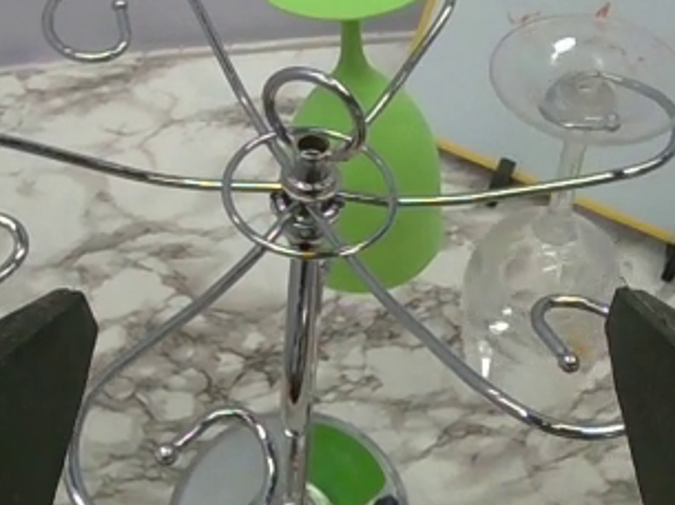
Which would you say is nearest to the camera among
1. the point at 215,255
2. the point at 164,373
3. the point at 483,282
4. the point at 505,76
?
the point at 505,76

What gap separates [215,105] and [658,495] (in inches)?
26.41

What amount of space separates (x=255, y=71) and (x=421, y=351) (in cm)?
32.0

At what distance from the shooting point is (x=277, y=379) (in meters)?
0.601

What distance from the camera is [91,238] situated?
664 mm

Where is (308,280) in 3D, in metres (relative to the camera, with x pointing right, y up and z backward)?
(-0.009, -0.009, -0.297)

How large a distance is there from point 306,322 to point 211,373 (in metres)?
0.306

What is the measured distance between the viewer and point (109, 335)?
0.616 metres

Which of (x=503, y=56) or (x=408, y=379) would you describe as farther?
(x=408, y=379)

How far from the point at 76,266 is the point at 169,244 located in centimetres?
6.8

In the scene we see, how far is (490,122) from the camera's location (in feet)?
2.271

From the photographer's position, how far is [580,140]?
294 mm

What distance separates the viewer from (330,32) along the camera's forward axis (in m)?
0.813

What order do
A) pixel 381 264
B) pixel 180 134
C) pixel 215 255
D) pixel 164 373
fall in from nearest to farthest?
pixel 381 264 < pixel 164 373 < pixel 215 255 < pixel 180 134

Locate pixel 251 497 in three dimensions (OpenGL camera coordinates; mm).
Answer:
(-51, -146, -534)

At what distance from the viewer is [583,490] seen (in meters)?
0.563

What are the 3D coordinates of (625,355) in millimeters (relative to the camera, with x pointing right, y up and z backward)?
(47, -17, -139)

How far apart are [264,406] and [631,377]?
0.469 meters

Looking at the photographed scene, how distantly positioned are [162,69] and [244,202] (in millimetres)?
174

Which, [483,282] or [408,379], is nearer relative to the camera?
[483,282]

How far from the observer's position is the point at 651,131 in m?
0.281

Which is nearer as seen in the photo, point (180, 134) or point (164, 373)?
point (164, 373)

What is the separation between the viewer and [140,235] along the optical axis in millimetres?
667
